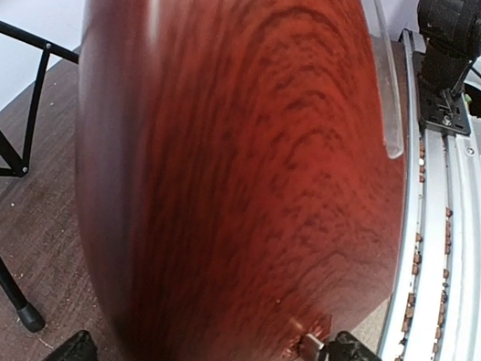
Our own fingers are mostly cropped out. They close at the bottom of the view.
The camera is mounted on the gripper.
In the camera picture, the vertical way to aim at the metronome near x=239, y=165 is up.
